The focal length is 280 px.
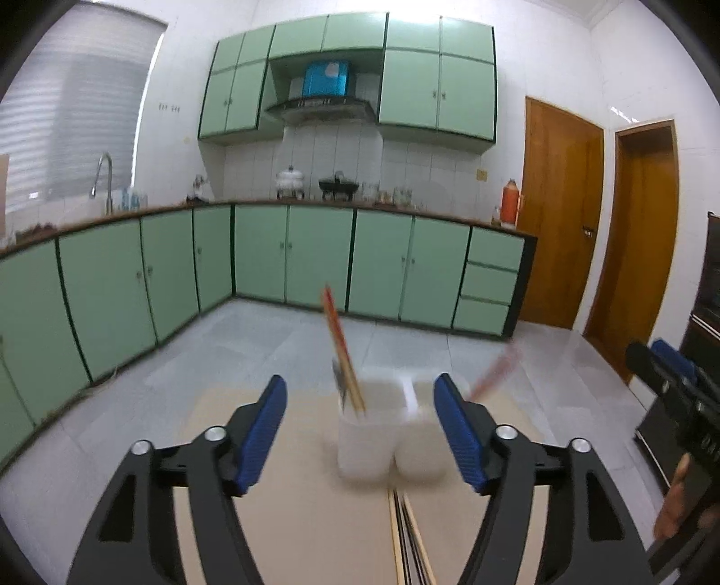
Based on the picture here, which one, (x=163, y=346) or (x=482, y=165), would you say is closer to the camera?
(x=163, y=346)

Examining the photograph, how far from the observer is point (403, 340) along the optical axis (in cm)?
171.4

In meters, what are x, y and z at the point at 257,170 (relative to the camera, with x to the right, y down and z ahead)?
(-0.934, -1.239, 2.182)

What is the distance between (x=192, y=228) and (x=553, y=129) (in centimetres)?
286.3

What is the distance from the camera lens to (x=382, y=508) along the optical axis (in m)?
0.258

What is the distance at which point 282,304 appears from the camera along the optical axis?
2059 mm

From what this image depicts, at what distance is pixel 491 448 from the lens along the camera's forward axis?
0.074 m

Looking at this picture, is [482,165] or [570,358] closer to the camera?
[570,358]

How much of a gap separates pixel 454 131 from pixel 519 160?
762 mm

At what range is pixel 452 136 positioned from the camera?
1500mm

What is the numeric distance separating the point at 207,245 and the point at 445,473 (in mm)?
1848

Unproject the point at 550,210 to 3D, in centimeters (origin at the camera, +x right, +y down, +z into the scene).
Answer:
(160.1, -80.4, 181.2)

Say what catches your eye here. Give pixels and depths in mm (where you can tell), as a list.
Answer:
- blue box [326, 79]: 1541 mm
- shuttered window [86, 117]
- orange flask [511, 203]: 1581 mm
- dark pan [340, 187]: 1827 mm
- white pot [290, 180]: 1863 mm

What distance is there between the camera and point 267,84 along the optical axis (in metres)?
1.537

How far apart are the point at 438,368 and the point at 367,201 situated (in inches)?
44.74

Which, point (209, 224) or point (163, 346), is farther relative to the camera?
point (209, 224)

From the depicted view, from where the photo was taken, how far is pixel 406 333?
180.5 cm

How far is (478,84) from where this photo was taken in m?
1.250
